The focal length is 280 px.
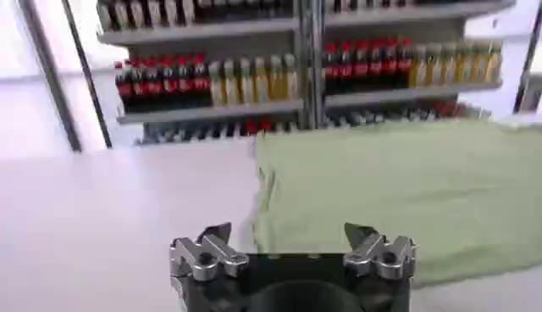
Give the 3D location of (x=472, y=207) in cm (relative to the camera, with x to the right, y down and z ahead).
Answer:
(22.4, 5.3, 30.8)

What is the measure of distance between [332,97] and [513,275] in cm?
103.9

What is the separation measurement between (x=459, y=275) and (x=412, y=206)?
0.10 meters

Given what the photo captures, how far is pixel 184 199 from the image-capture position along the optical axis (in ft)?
1.24

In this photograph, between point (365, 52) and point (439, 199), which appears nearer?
point (439, 199)

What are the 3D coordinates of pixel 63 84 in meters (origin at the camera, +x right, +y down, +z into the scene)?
(-1.380, -0.500, 1.840)

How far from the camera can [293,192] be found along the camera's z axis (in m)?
0.37

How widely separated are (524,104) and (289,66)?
42.47 inches

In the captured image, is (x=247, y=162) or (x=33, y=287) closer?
(x=33, y=287)

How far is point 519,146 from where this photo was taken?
43.2 cm

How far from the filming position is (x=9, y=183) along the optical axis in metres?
0.47

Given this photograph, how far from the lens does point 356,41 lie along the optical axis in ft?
3.88

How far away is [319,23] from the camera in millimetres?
1113

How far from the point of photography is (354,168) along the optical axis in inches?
16.40

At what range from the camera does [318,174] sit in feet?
1.34

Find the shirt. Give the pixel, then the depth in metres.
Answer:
[398, 186], 0.361 metres

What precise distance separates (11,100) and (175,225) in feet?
7.49

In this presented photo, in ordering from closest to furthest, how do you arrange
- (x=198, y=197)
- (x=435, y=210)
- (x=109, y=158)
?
1. (x=435, y=210)
2. (x=198, y=197)
3. (x=109, y=158)
